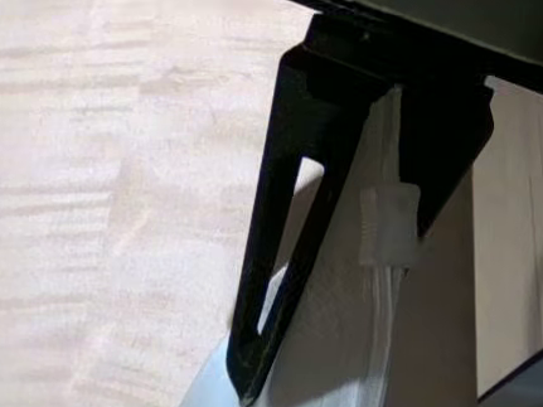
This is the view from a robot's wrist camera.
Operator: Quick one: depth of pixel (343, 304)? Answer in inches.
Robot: 5.2
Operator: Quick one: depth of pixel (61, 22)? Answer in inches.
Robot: 13.9
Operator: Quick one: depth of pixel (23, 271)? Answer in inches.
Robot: 11.3
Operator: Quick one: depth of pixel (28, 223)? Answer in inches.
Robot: 11.8
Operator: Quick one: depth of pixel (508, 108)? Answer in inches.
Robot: 48.1
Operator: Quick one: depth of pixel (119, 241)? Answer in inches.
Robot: 11.5
